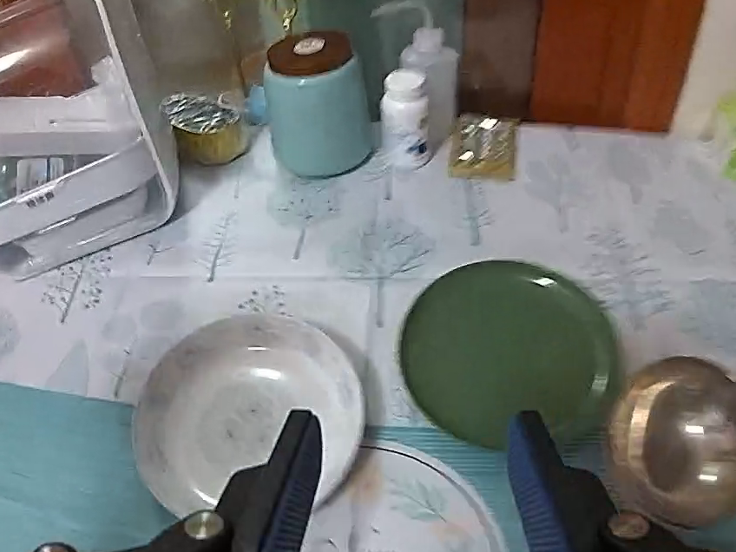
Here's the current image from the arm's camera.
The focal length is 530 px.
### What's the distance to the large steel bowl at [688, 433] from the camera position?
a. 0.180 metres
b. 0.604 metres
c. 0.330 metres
c

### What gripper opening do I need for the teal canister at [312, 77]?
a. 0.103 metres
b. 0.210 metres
a

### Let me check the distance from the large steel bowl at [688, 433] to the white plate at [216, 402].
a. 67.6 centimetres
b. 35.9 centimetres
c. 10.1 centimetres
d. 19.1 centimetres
b

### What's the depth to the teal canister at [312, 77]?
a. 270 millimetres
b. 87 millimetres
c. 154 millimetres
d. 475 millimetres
d

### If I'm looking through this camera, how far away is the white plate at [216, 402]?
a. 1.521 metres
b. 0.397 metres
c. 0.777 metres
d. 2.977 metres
b

